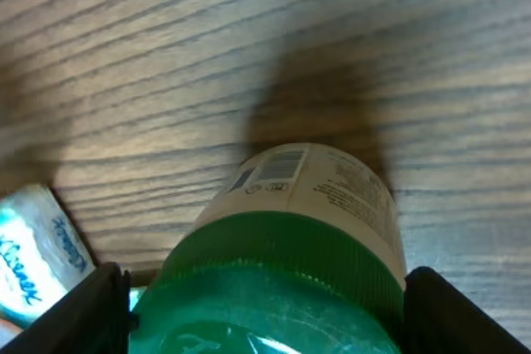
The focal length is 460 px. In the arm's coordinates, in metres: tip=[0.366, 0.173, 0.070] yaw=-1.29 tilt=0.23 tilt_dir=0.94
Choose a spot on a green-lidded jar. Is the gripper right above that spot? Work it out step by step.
Green-lidded jar: at (272, 302)
Going straight down, the gripper lands at: (281, 291)
Error right in the picture ≈ 0.000 m
Error up in the picture ≈ 0.007 m (as if seen from straight overhead; perspective puts the point's pixel below the landing spot)
Picture right, in the arm's axes = (cos(yaw), sin(yaw)) = (cos(-1.29), sin(-1.29)) = (0.277, -0.961)
Picture up, in the arm's axes = (-sin(yaw), cos(yaw)) = (0.961, 0.277)
Move = error right × picture right + error up × picture up = 0.000 × (0.277, -0.961) + 0.007 × (0.961, 0.277) = (0.007, 0.002) m
Target = tip + move = (0.366, 0.173) + (0.007, 0.002) = (0.373, 0.175) m
Distance to move = √(0.007² + 0.002²) = 0.007 m
Lined up (within 0.02 m)? 0.007 < 0.02, so yes
